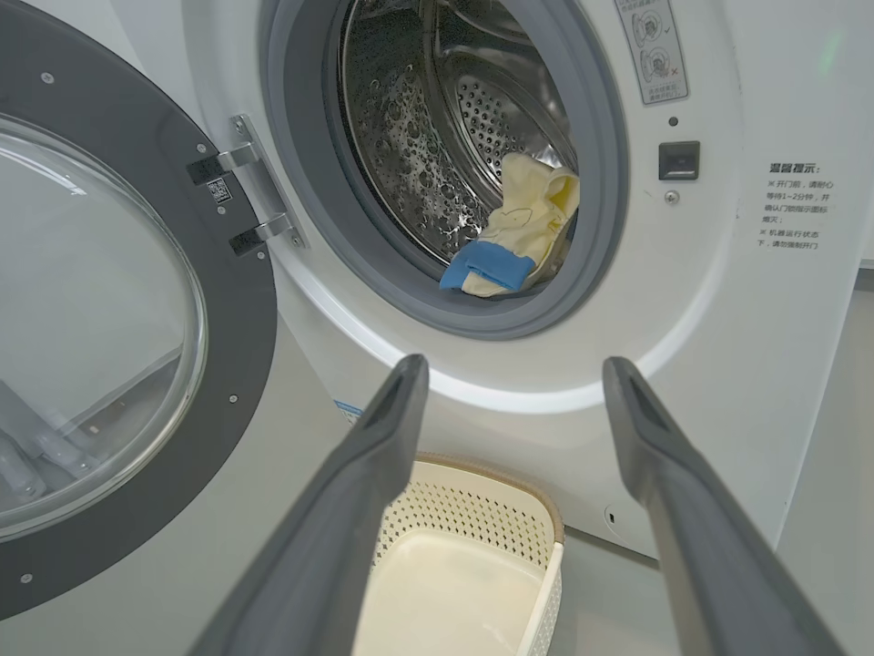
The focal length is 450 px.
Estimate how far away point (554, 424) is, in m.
0.404
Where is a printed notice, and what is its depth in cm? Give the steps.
Pixel: (795, 203)
Edge pixels: (792, 251), (798, 163)
Size in the image = sqrt((798 - 792)^2 + (251 - 163)^2) = 88 px
True size: about 4.3 cm
Distance = focal length * true size / size in the image = 450 * 4.3 / 88 = 22.0 cm
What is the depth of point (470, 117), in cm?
65.6
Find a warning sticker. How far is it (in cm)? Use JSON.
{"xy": [662, 66], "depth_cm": 21.6}
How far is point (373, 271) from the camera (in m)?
0.434
